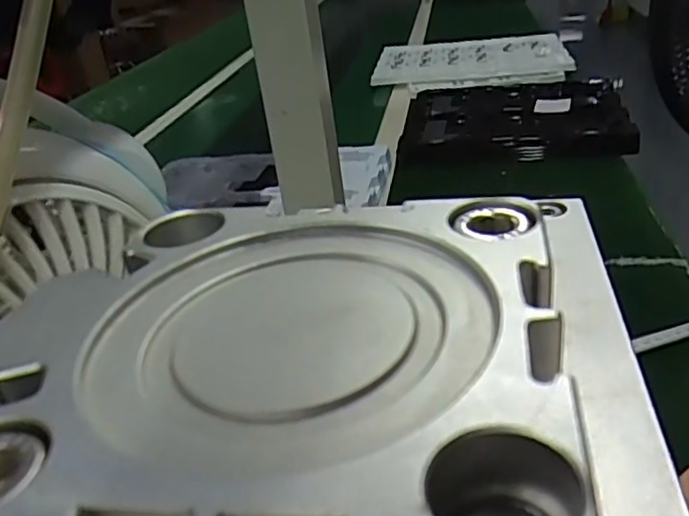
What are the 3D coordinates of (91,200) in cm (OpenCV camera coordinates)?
(-12.1, -2.8, 31.6)

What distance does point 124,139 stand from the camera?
1.188ft

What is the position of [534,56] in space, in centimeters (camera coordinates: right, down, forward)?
(38.9, -41.2, 128.3)

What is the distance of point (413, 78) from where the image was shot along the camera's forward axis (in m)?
1.23

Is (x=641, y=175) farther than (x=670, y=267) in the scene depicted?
Yes

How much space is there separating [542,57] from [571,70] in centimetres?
9.1

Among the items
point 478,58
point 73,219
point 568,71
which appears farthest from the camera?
point 478,58

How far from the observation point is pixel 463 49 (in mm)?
1357

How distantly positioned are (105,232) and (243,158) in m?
0.56

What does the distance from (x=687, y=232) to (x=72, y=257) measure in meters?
0.59

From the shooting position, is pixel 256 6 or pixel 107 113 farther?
pixel 107 113

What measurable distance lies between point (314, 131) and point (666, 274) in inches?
13.97

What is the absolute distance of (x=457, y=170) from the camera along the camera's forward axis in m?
0.89

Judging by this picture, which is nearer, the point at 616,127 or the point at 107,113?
the point at 616,127

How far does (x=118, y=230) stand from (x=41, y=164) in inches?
1.95

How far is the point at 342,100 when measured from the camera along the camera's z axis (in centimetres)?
120.5

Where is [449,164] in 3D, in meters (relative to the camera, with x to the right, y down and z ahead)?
(0.147, -0.130, 0.883)

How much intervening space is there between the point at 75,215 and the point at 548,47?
1.23 metres

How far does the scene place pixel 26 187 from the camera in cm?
28.8

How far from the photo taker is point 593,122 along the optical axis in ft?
2.89

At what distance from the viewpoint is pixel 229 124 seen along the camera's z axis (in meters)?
1.40

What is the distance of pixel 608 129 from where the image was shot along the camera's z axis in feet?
2.79

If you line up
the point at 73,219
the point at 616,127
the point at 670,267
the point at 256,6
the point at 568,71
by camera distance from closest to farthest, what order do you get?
the point at 73,219
the point at 256,6
the point at 670,267
the point at 616,127
the point at 568,71
